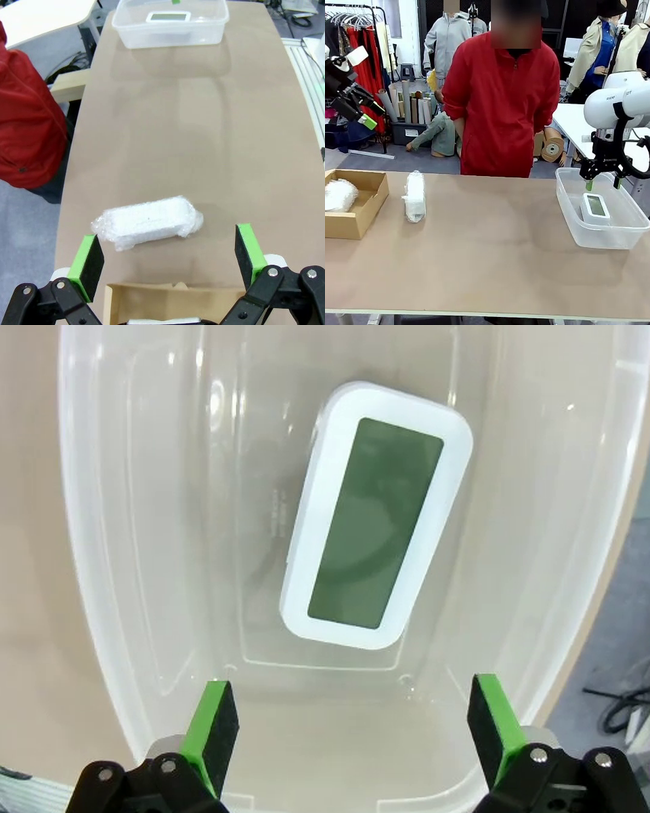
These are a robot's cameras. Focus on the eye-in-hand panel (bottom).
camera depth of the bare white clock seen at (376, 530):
0.21m
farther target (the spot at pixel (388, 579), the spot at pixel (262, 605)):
the spot at pixel (262, 605)
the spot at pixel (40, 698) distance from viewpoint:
0.34m
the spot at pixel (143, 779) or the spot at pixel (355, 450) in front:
the spot at pixel (143, 779)
